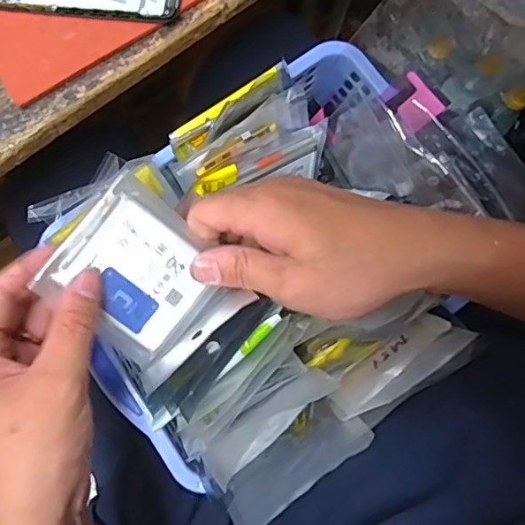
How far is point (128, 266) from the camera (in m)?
0.31
